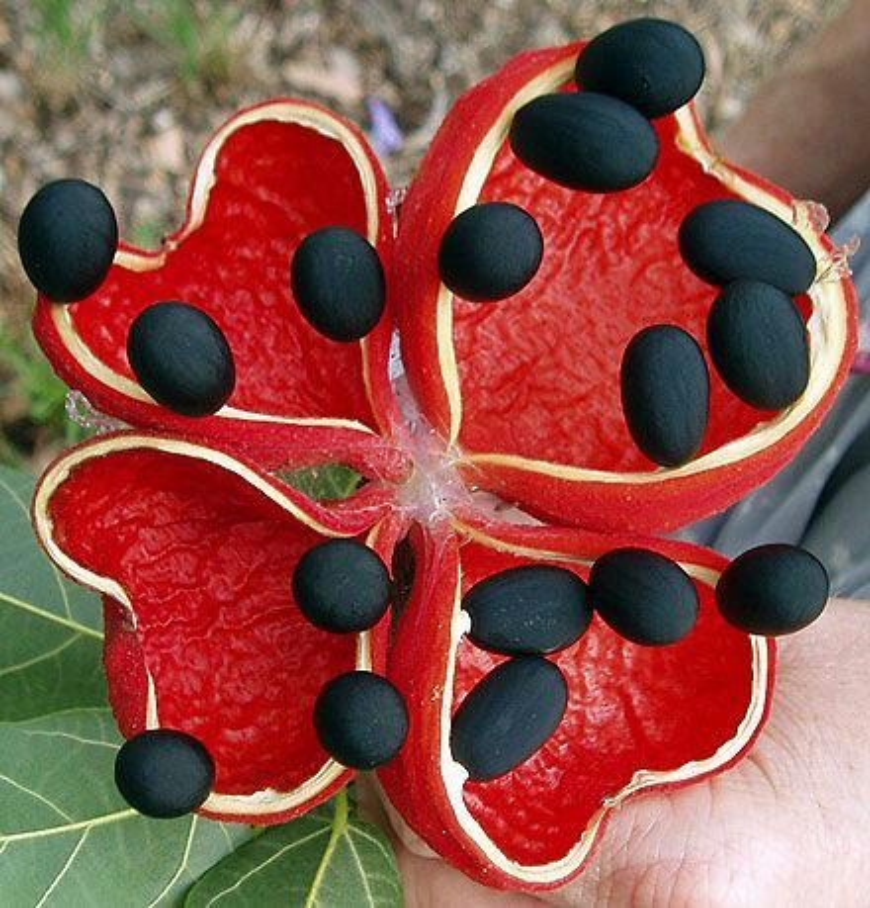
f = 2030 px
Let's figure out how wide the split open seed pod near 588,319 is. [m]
0.046
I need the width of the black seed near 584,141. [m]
0.010
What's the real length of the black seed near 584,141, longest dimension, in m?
0.015
